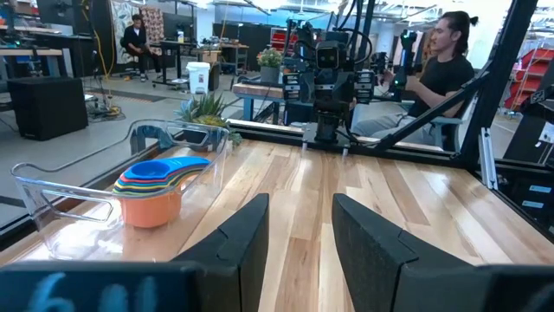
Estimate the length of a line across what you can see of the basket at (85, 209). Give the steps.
Physical size ≈ 27.3 cm
Edge pixels: (19, 190), (220, 190)
Size in the image = 220 - 19 = 201 px
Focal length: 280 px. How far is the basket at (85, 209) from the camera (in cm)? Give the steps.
Depth = focal length * physical size / size in the image = 280 * 27.3 / 201 = 38.0 cm
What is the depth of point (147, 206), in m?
0.357
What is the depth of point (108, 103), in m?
3.607
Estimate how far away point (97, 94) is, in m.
3.776
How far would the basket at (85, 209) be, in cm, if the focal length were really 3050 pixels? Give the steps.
Depth = focal length * physical size / size in the image = 3050 * 27.3 / 201 = 414.3 cm
